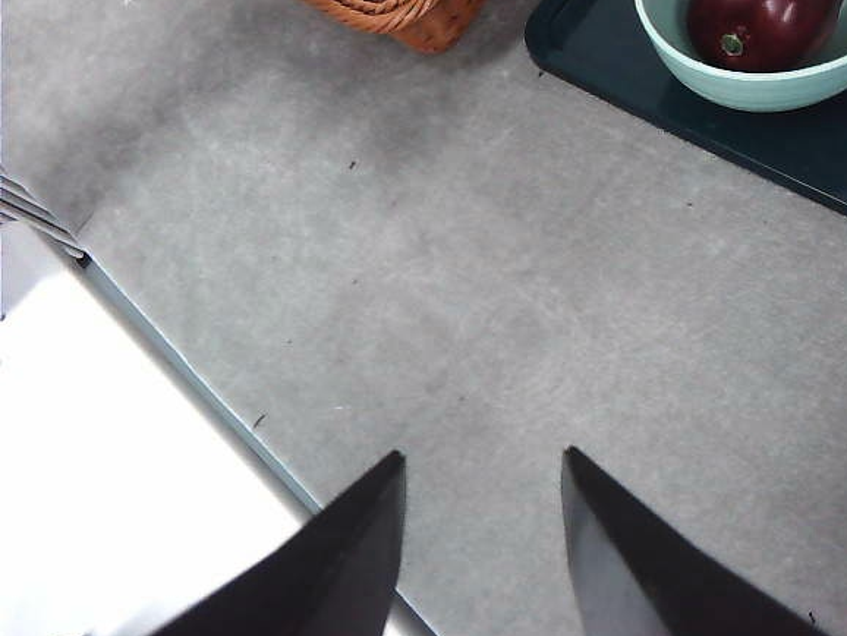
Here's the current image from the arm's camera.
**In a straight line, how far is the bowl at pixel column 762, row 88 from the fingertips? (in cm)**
21.8cm.

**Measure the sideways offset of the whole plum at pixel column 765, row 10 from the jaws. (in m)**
Right: 0.119m.

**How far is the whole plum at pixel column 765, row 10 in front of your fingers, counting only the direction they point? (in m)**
0.201m.

